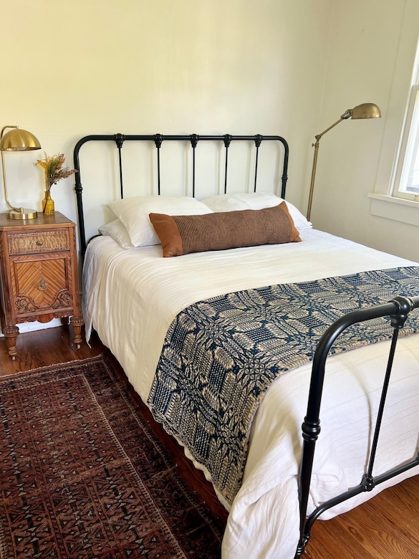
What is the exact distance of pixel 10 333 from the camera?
7.82ft

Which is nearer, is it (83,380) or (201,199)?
(83,380)

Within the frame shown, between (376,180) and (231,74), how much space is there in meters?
1.21

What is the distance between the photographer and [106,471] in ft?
5.51

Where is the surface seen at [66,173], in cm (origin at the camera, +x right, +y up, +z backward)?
(-81, 60, -253)

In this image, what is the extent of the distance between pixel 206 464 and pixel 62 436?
718 millimetres

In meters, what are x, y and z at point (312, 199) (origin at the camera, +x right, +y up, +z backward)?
(0.83, 0.64, -3.60)

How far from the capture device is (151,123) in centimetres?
284

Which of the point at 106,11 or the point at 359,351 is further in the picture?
the point at 106,11

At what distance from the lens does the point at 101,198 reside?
281cm

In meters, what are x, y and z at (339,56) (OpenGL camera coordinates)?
(0.93, 1.59, -3.23)

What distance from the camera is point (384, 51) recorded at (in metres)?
2.89

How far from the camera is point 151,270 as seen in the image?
6.97ft

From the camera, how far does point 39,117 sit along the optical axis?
251 centimetres

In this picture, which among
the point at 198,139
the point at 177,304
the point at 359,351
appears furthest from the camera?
the point at 198,139

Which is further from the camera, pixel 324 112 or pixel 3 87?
pixel 324 112

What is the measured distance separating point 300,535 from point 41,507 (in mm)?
889

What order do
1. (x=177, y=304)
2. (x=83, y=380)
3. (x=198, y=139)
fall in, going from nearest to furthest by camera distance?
(x=177, y=304), (x=83, y=380), (x=198, y=139)

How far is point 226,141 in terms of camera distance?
3.07 meters

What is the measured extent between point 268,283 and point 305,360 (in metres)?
0.67

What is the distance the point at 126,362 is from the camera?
211cm

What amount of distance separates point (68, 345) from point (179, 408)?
1213mm

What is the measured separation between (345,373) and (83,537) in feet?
3.18
